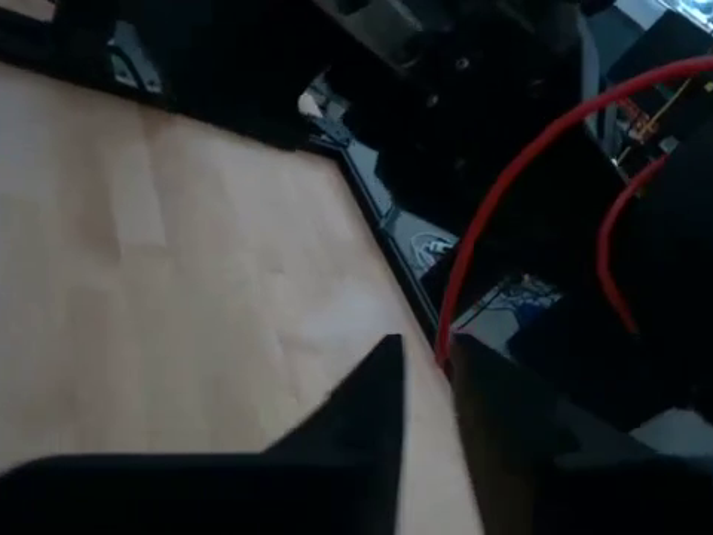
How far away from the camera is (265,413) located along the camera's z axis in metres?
0.41

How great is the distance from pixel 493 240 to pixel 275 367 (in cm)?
35.5

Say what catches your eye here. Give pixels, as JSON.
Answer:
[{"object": "single red strand", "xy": [499, 187]}]

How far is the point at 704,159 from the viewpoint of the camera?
0.08 m

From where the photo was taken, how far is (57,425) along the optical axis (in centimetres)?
31.8

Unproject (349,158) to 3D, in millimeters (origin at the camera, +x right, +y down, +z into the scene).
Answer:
(-9, -176, 783)

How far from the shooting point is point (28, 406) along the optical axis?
317mm

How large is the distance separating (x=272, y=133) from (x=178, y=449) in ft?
1.04

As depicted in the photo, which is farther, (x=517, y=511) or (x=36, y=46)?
(x=36, y=46)

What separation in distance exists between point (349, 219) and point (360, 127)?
56.4 centimetres

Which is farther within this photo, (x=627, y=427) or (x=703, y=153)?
(x=627, y=427)

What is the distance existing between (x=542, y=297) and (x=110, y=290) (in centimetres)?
255.0

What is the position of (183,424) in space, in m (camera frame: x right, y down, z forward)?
(-0.128, 0.117, 0.365)

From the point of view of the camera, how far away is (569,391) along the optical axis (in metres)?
2.08

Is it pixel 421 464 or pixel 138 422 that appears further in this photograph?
pixel 421 464

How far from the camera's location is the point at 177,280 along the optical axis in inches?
17.68

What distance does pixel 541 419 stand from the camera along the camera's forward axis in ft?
0.21

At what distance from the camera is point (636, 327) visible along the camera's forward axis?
0.09m
